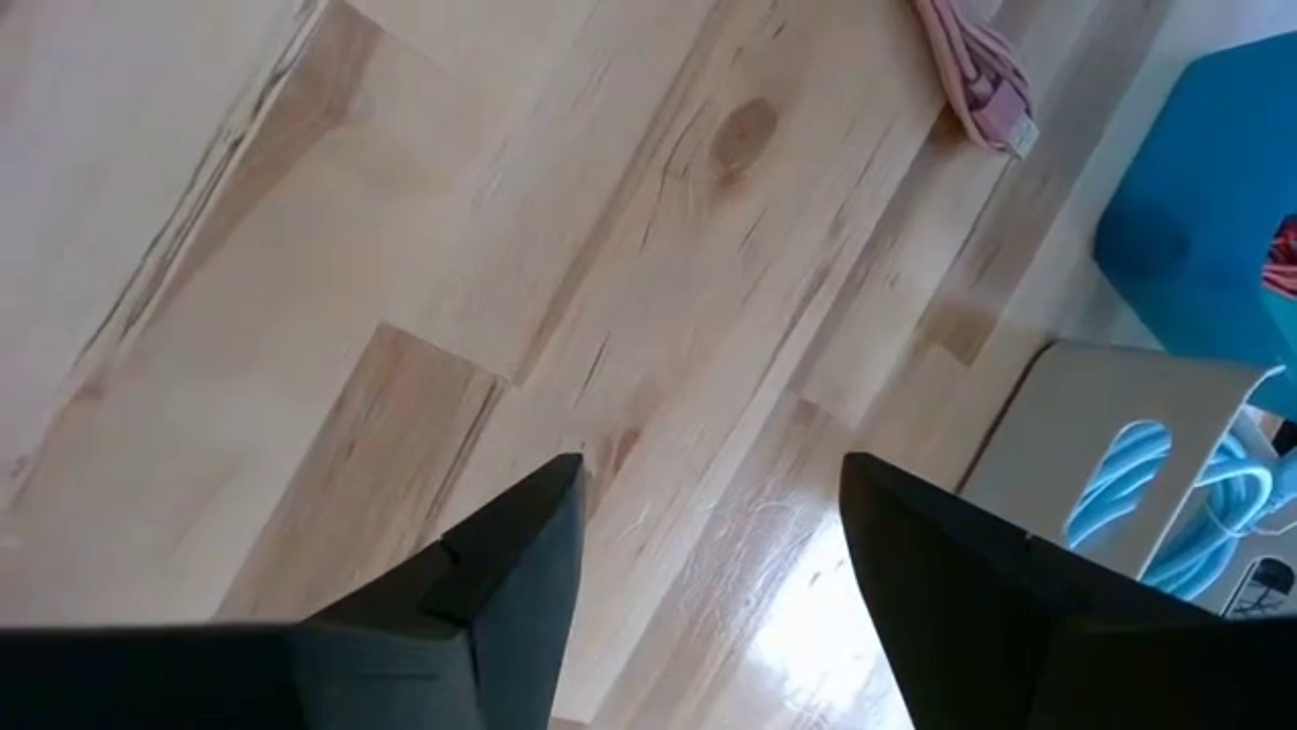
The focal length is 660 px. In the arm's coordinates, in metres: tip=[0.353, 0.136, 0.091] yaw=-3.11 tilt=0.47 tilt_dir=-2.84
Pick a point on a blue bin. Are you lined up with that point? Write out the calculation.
Blue bin: pixel (1204, 201)
Where the gripper would land: (552, 358)
Gap right in the picture ≈ 0.264 m
Gap up in the picture ≈ 0.047 m
Picture right, in the arm's axes = (cos(yaw), sin(yaw)) = (cos(-3.11), sin(-3.11)) = (-1.000, -0.032)
Picture up, in the arm's axes = (-sin(yaw), cos(yaw)) = (0.032, -1.000)
Move = gap right × picture right + gap up × picture up = 0.264 × (-1.000, -0.032) + 0.047 × (0.032, -1.000) = (-0.262, -0.055) m
New position = tip + move = (0.353, 0.136) + (-0.262, -0.055) = (0.091, 0.081) m
Length of the move = √((-0.262)² + (-0.055)²) = 0.268 m
Lined up (within 0.02 m)? 0.268 ≥ 0.02, so no
